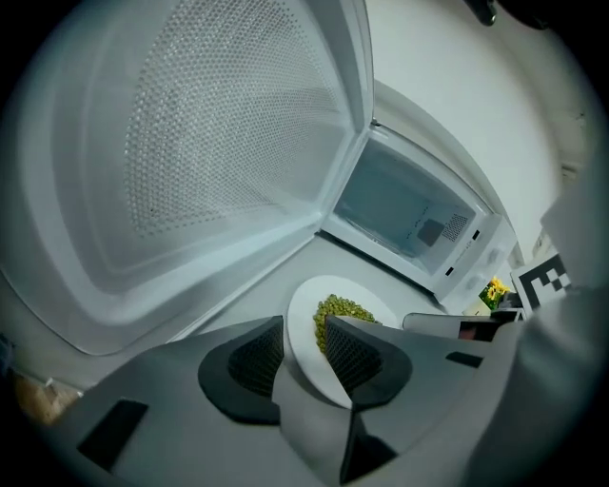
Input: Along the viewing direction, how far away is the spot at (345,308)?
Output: Close to 0.136 m.
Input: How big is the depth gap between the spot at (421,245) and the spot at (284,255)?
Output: By about 0.188 m.
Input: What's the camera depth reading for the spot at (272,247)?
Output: Around 0.130 m.
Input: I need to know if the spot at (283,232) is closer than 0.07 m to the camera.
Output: no
